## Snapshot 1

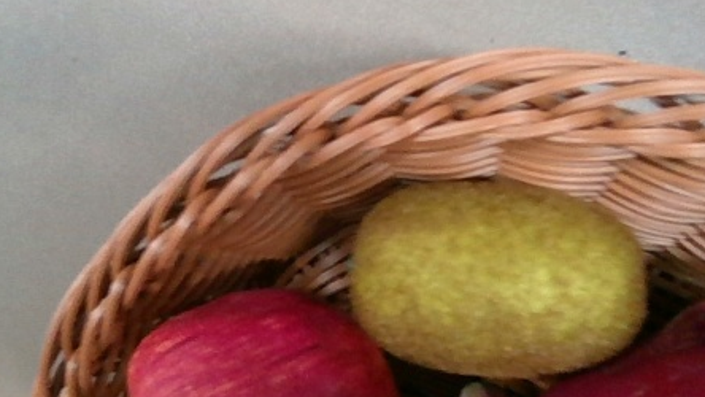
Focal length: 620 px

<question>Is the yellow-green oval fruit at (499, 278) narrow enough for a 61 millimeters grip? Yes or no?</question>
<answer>Yes.</answer>
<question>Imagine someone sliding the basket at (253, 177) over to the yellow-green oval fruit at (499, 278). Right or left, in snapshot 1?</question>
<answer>right</answer>
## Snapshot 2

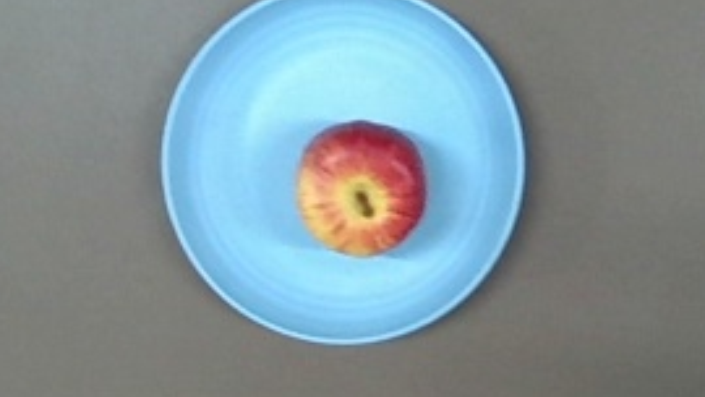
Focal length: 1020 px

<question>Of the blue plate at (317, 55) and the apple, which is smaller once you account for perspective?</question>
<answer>apple</answer>
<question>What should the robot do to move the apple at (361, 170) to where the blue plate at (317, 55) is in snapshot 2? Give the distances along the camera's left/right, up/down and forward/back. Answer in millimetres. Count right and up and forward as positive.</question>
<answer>(-25, +66, +53)</answer>
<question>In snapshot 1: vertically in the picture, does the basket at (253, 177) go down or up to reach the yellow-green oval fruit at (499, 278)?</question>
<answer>down</answer>
